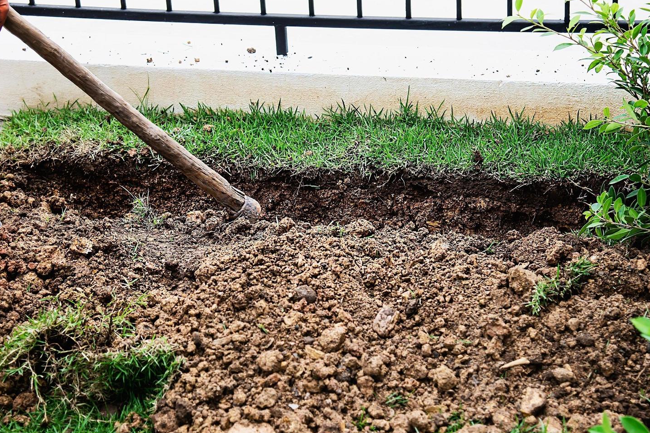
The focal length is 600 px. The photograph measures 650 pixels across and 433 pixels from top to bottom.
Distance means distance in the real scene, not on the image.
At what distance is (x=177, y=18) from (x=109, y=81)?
2.04 feet

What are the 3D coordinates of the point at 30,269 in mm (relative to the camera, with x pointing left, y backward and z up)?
(1337, -2739, -239)

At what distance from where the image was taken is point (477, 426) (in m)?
2.05

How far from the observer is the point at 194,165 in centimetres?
295

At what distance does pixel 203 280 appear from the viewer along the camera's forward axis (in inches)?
105

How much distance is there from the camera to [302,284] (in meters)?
2.61

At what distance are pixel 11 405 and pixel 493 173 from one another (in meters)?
2.49

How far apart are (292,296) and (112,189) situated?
1.54 meters

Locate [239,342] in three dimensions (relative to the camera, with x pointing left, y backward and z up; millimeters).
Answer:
(331, -2350, -491)

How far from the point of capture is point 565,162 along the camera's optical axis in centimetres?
321

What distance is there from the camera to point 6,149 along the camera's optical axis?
356 cm

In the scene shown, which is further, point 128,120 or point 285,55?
point 285,55

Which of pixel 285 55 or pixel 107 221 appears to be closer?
pixel 107 221

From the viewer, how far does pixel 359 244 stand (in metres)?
2.85

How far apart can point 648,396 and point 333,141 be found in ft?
6.91

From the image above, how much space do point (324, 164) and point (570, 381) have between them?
1.73 meters

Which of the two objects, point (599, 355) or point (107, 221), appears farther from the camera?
point (107, 221)

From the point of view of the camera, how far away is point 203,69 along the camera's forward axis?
3.96 meters

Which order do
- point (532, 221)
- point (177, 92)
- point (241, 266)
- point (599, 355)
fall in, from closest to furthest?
point (599, 355)
point (241, 266)
point (532, 221)
point (177, 92)

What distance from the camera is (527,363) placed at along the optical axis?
2.25 metres

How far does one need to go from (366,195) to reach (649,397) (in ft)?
5.47

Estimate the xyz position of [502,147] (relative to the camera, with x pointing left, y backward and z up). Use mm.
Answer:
(-997, -3402, 388)

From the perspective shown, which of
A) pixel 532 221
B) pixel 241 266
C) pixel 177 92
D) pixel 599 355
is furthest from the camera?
pixel 177 92
